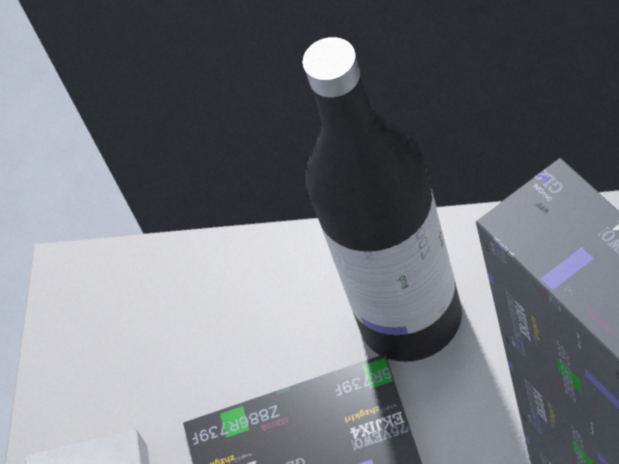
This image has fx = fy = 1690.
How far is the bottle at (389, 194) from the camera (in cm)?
106.9
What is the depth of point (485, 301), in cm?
121.3
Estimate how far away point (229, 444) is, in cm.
118.3
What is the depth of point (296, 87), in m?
1.457
